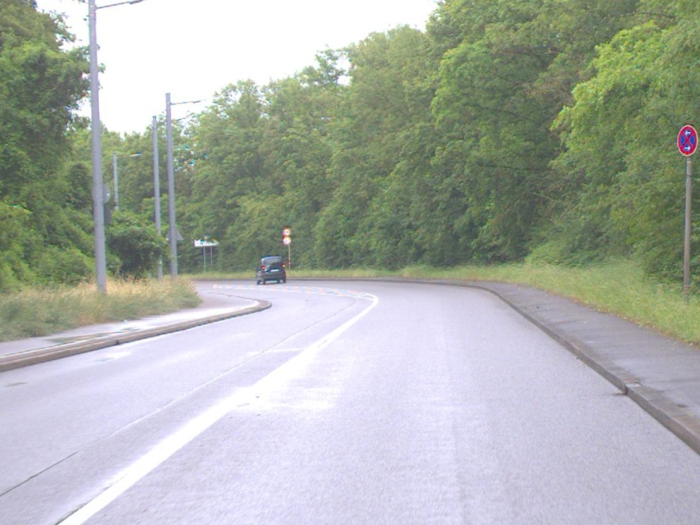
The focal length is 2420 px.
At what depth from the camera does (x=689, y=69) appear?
5216 cm

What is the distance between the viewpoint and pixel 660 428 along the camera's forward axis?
18.6 metres

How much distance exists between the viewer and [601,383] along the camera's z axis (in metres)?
24.7

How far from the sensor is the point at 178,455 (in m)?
17.4

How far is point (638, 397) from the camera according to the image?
22.2 metres
